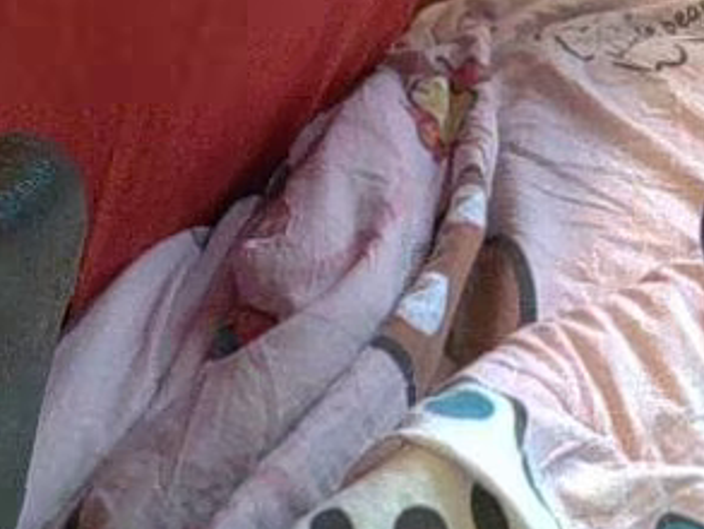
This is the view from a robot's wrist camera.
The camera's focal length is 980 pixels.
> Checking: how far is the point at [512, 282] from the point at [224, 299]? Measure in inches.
Looks like 6.4 in.
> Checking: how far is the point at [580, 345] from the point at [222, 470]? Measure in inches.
Looks like 7.3 in.
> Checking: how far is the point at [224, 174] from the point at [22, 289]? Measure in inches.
Looks like 18.3 in.
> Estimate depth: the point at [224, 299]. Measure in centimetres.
I'd say 50.6 cm.
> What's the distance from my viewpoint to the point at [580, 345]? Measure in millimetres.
The depth is 480 mm.
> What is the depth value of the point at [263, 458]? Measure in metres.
Roughly 0.409 m.
